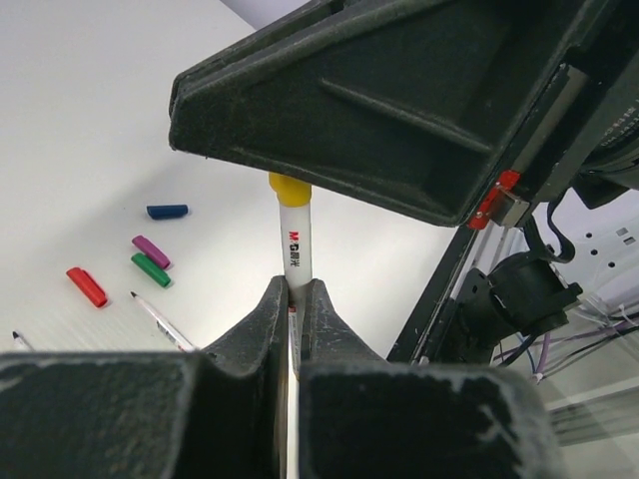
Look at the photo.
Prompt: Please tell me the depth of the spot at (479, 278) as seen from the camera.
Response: 0.57 meters.

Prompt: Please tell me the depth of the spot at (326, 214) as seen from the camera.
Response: 0.53 meters.

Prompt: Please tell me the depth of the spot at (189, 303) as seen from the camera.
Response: 0.38 meters.

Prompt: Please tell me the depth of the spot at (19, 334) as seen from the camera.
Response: 0.31 meters.

